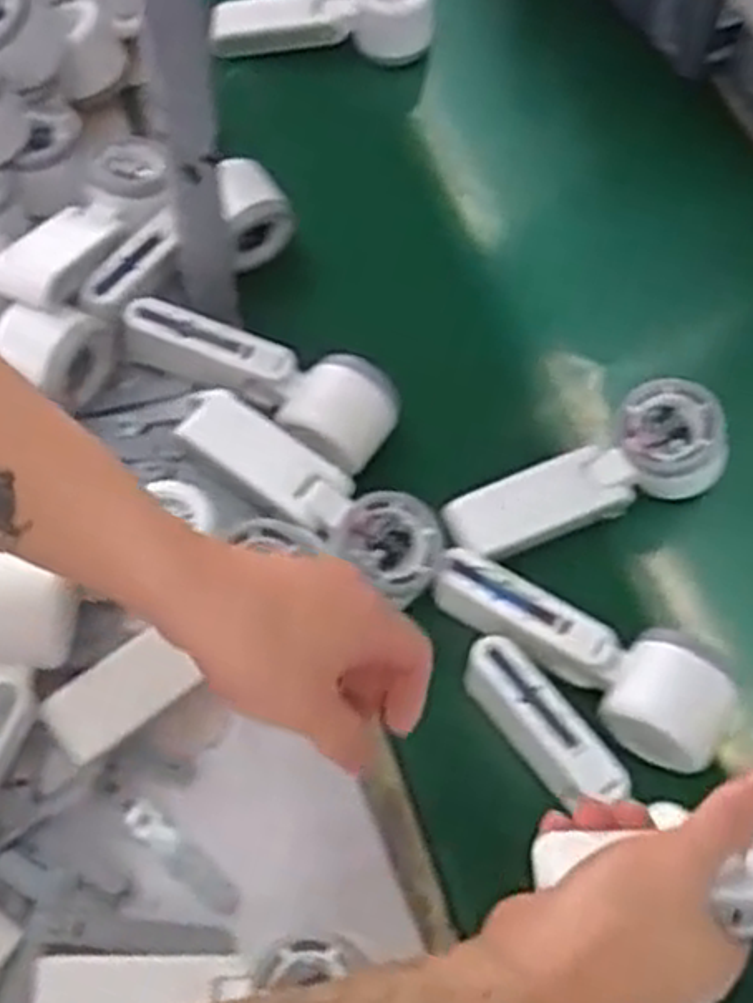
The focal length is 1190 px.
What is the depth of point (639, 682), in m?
0.603
